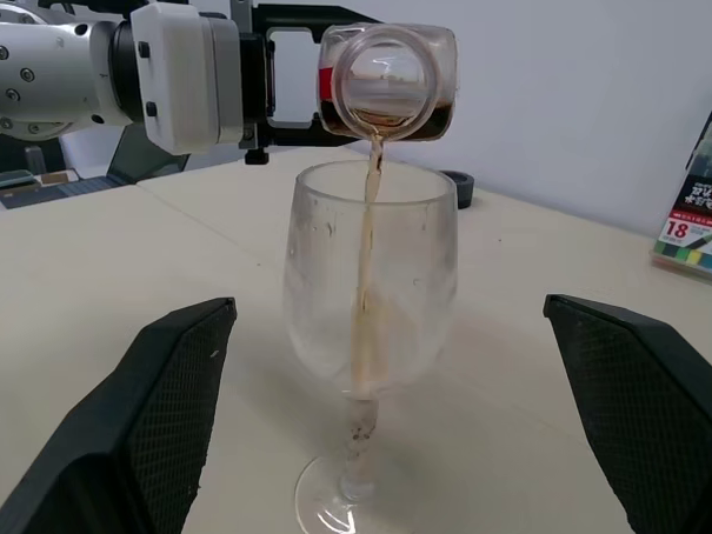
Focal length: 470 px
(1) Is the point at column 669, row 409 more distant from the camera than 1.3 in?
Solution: Yes
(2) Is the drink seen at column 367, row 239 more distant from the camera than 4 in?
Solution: Yes
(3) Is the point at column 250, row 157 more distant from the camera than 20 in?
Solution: No
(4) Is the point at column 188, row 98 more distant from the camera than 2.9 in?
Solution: Yes
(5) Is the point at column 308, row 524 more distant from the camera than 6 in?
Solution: Yes
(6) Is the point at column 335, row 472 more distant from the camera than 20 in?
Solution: No
